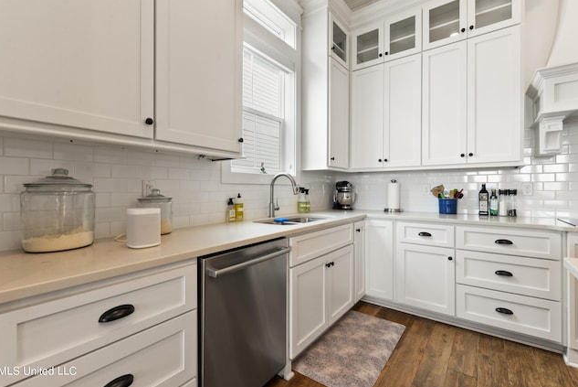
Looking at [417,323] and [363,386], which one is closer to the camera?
[363,386]

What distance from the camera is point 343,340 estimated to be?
2.03m

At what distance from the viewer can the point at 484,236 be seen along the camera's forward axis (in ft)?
6.92

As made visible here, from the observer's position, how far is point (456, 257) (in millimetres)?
2215

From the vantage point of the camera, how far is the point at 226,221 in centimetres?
202

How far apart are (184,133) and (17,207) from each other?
0.75 meters

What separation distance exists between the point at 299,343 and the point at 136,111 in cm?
159

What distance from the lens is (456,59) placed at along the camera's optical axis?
247 cm

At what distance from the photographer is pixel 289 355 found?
64.7 inches

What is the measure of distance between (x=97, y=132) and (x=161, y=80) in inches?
15.0

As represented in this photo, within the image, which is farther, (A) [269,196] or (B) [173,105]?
(A) [269,196]

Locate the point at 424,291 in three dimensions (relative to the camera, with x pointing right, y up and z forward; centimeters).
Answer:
(118, -85, 237)

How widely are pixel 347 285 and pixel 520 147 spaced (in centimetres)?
180

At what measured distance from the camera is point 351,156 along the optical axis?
3.06 m

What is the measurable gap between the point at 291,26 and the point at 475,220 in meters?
2.46

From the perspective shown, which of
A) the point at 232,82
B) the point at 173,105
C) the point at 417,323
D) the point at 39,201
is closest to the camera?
the point at 39,201

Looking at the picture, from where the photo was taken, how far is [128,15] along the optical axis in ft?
3.84

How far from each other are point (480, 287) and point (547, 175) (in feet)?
3.81

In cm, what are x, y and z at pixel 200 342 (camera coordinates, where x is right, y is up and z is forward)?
(-37, -62, 114)

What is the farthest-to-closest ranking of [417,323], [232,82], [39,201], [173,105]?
[417,323], [232,82], [173,105], [39,201]

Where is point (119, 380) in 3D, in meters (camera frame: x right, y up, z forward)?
(-0.55, -0.61, 0.89)

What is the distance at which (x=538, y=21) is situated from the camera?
2.38 metres
